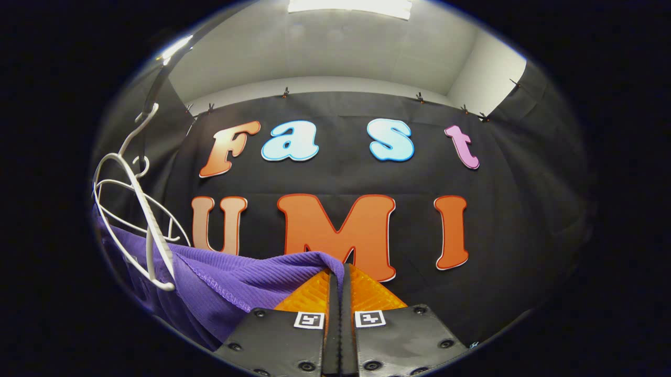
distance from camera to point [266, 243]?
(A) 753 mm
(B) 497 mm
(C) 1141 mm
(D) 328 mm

B

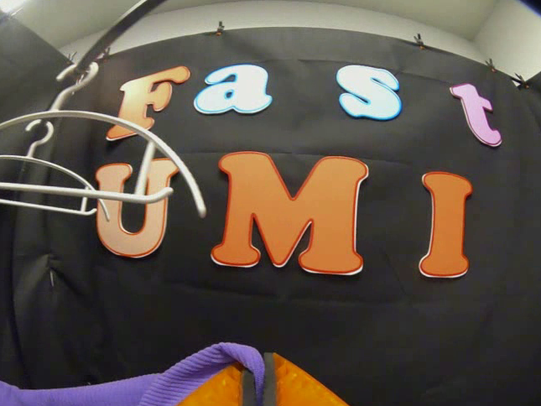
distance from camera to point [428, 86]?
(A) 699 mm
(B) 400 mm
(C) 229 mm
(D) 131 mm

A

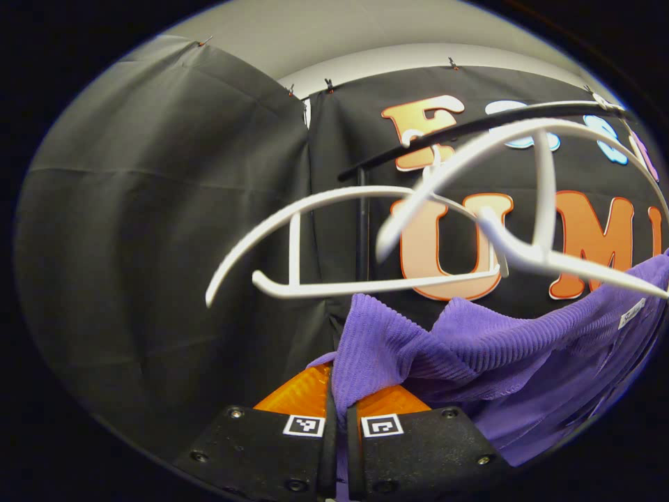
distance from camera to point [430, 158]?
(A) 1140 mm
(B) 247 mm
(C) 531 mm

C

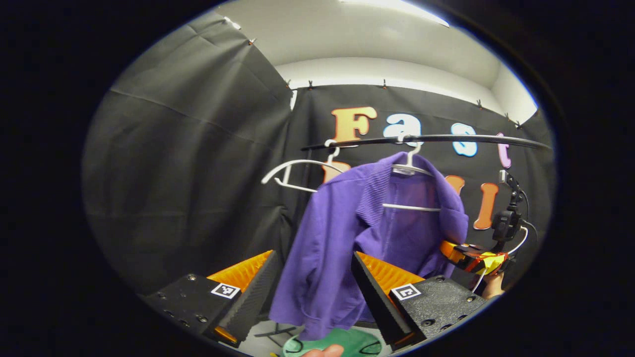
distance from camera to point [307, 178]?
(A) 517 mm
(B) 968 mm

B

